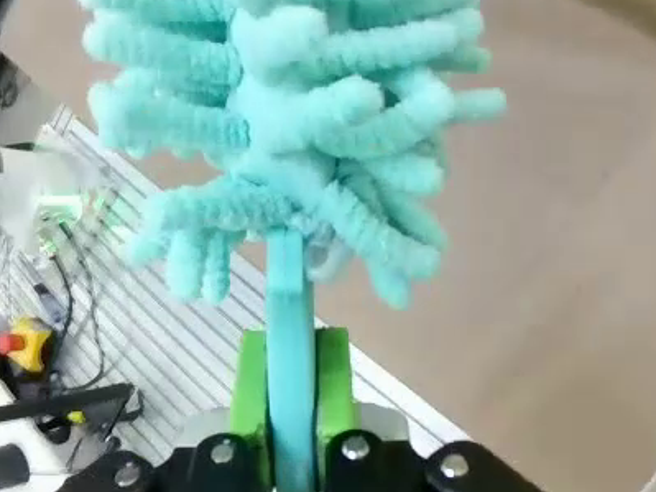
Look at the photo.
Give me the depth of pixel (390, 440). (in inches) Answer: 4.4
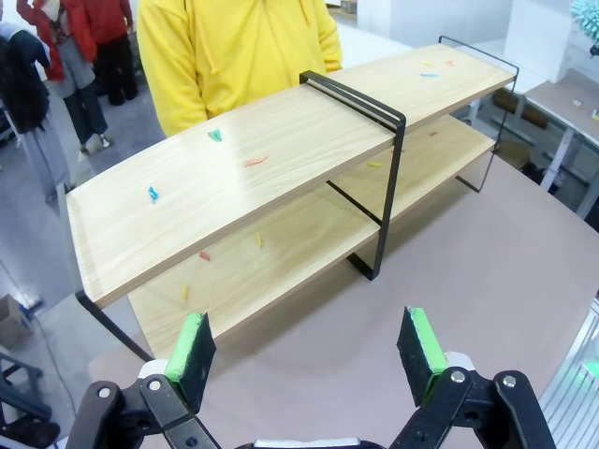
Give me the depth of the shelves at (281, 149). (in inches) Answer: 15.7
